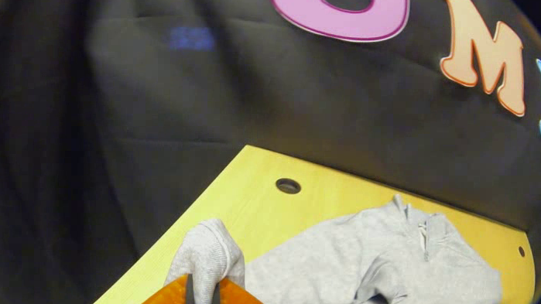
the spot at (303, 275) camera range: 11.3 inches
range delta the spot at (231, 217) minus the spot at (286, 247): 2.0 inches
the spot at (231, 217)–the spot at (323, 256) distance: 6.4 inches
